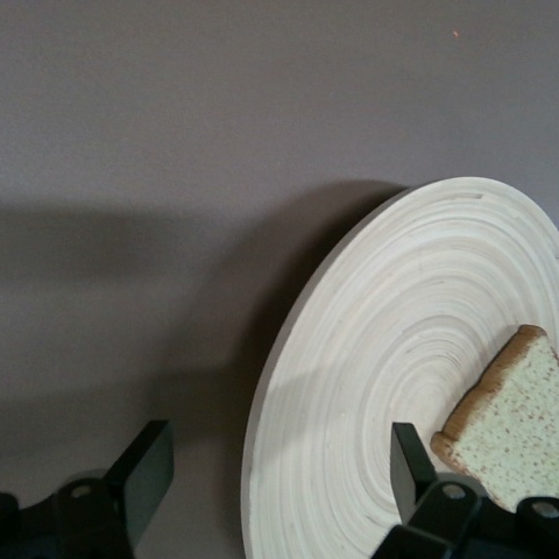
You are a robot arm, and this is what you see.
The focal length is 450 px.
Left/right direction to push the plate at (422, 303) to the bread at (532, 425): right.
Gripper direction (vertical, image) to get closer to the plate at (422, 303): up.
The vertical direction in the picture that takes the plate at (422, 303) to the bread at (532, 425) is down.
